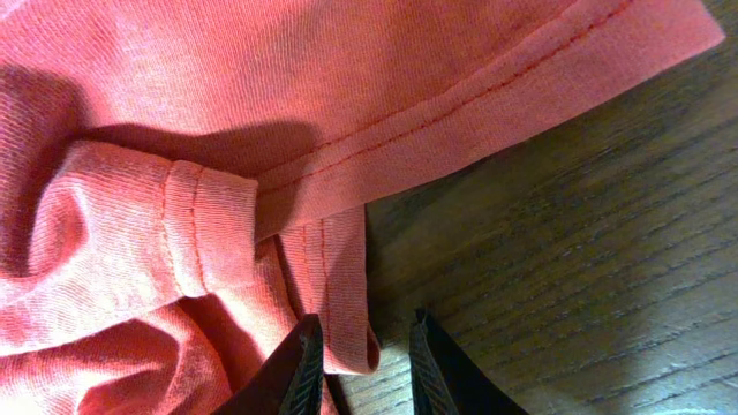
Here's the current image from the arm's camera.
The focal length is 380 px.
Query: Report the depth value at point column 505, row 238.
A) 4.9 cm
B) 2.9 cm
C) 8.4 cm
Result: C
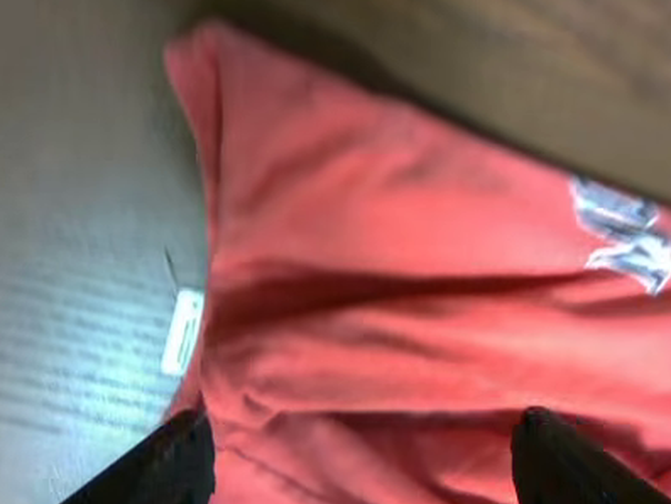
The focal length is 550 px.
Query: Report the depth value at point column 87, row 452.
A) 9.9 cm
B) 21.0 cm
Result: B
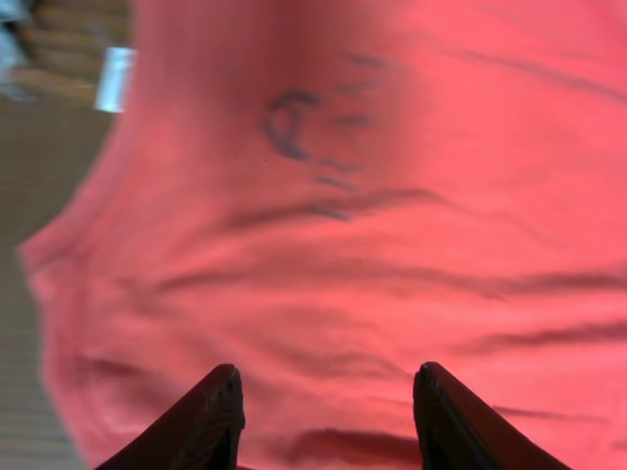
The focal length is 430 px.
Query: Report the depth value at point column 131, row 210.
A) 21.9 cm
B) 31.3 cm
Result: A
